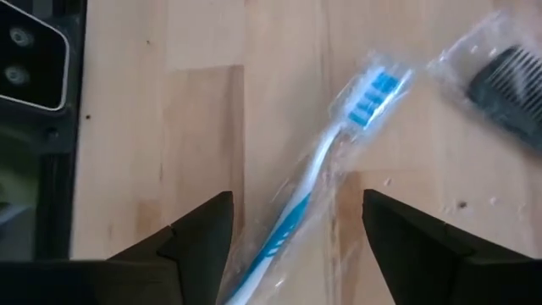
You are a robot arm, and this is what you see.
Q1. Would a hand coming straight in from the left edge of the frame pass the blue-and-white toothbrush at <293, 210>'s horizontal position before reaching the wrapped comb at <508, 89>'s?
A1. yes

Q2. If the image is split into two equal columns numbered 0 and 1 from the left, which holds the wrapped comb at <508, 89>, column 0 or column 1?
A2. column 1

